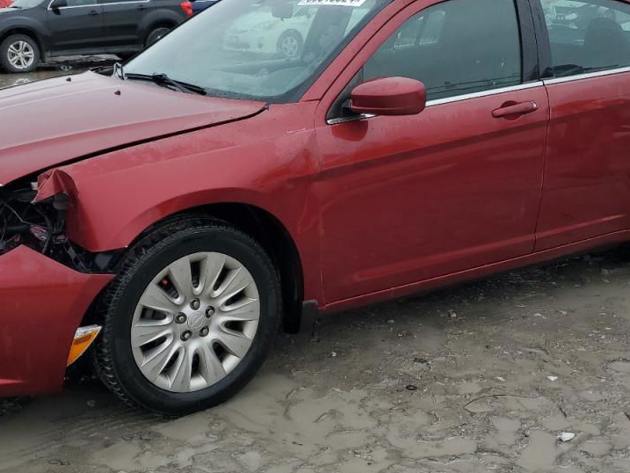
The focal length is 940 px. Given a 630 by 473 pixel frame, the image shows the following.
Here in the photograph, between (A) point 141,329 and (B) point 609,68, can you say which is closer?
(A) point 141,329

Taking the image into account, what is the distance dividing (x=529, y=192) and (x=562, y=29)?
32.5 inches

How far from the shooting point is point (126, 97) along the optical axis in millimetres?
3953

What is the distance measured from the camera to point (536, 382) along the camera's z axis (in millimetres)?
3978

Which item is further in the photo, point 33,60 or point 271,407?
point 33,60

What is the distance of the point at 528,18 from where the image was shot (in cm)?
443

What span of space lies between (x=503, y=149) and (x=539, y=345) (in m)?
0.91

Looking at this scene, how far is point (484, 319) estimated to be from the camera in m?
4.64

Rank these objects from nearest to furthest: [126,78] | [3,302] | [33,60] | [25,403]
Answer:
[3,302]
[25,403]
[126,78]
[33,60]

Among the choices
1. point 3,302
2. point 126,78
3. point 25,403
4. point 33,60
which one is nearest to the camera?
point 3,302

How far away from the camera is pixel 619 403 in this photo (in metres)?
3.79

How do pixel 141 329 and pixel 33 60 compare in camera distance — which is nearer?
pixel 141 329

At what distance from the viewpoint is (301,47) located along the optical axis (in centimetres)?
410

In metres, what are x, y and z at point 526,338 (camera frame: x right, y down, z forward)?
(0.98, 0.47, 4.43)

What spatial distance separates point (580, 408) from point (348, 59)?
167 centimetres

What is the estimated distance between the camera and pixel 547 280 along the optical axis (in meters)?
5.22

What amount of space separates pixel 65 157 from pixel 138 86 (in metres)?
0.94

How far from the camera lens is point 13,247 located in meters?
3.29

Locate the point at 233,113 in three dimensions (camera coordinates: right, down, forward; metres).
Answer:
(-0.32, -0.48, 3.69)

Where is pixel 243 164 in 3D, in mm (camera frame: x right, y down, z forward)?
(-268, -270, 3536)

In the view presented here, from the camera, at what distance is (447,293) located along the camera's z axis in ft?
16.4

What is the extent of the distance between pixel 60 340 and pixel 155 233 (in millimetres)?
497

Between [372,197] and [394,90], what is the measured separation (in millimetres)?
464
